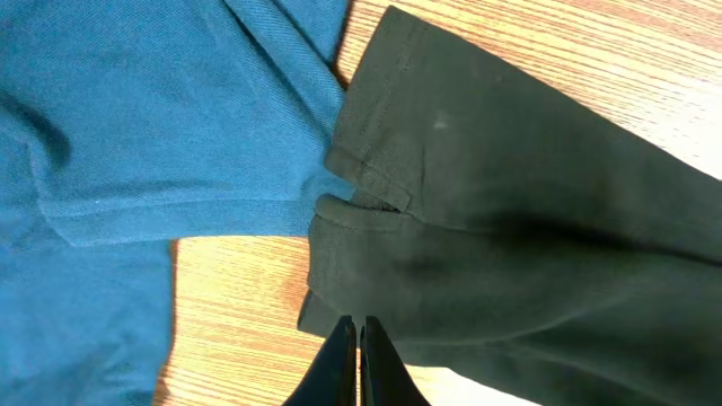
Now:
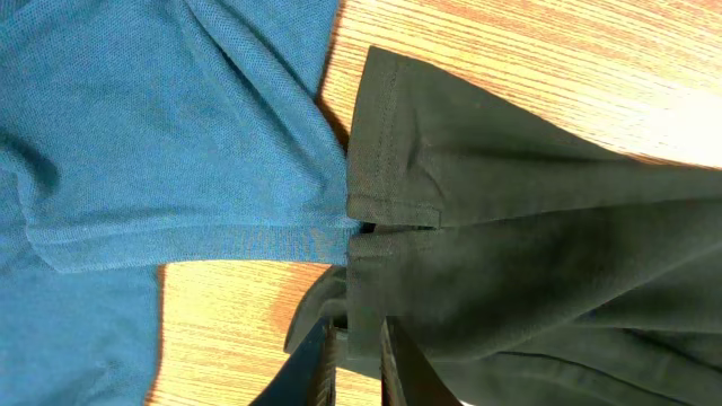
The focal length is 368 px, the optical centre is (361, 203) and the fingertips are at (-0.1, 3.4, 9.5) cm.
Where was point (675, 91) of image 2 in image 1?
[713, 61]
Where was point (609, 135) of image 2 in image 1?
[641, 109]
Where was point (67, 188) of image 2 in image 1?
[78, 160]
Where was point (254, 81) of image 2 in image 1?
[268, 48]
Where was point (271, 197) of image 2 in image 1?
[285, 171]
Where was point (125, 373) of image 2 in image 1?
[140, 348]
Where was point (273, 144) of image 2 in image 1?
[288, 114]
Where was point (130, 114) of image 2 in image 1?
[141, 83]
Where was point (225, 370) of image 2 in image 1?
[237, 347]
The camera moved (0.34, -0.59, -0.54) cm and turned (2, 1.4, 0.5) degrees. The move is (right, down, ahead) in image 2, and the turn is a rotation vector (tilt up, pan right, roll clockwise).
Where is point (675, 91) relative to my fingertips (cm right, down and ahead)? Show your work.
Same point in image 1: (713, 61)
Lens distortion: small, but the point shifts too little to triangulate reliably
Estimated depth: about 18.5 cm
Right of the camera: about 16.0 cm
Down from the camera: about -5.7 cm
Offset = (right, down, depth) - fingertips = (16.0, -5.7, 18.5) - (-0.1, 3.4, 9.5) = (16.1, -9.1, 9.0) cm
Between the fingers? no
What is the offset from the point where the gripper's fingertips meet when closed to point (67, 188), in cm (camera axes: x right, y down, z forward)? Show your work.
Same point in image 1: (78, 160)
Lens distortion: small
With the camera's turn undone = (78, 160) rotated by (-2, -1.4, -0.5) degrees = (64, 175)
Parallax in y = 175 - 188 = -13 px
Pixels from centre = 175 - 203 = -28 px
Depth = (focal length * move down - pixels from centre * move ahead) / parallax = (368 * (-0.59) - (-28) * (-0.54)) / (-13) = (-217.12 - 15.12) / (-13) = -232.24 / (-13) = 17.9 cm
Right of the camera: about -14.6 cm
Down from the camera: about -0.7 cm
Offset = (right, down, depth) - fingertips = (-14.6, -0.7, 17.9) - (-0.1, 3.4, 9.5) = (-14.5, -4.1, 8.4) cm
Between the fingers? no
